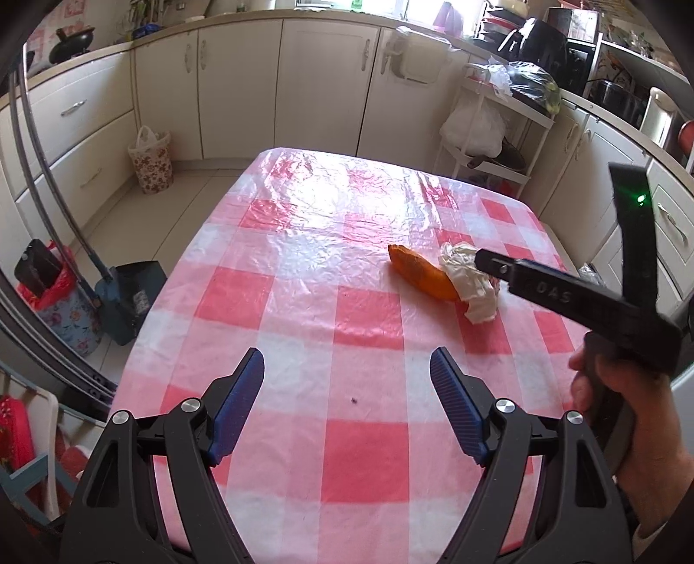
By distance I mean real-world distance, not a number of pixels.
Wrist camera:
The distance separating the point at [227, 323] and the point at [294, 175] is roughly 9.2 inches.
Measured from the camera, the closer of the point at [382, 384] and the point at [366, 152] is the point at [382, 384].
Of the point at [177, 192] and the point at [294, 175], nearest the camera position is the point at [294, 175].
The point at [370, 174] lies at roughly 14.6 inches from the camera.
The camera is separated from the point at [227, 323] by 7.2 inches.
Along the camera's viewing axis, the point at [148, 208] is 35.4 inches out.
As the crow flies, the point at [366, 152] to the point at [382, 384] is 42.7 inches.
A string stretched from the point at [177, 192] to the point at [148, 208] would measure 6.2 inches.
